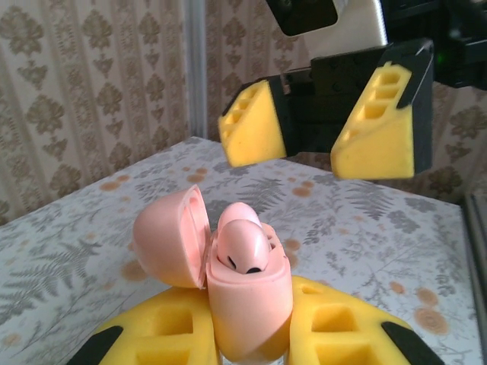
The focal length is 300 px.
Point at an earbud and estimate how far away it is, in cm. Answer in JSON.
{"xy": [242, 242], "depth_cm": 6.8}
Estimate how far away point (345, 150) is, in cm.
12.8
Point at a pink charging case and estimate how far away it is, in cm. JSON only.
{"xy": [175, 243], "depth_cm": 6.2}
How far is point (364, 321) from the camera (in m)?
0.063
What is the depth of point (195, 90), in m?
0.866
